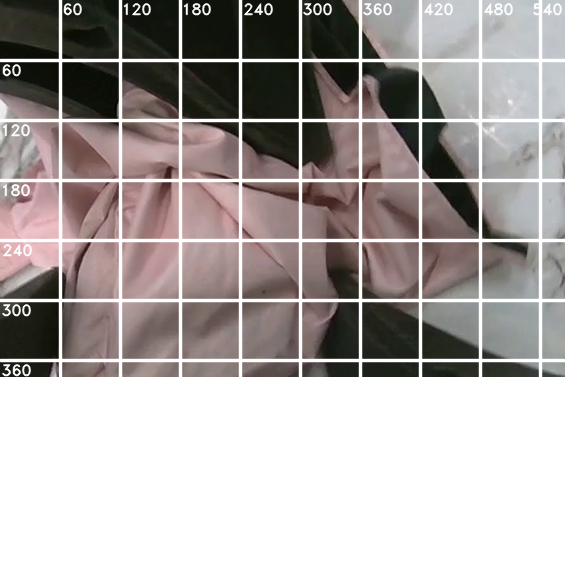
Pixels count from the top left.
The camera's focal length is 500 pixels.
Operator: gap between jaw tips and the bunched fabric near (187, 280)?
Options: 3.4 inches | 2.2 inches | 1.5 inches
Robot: 1.5 inches
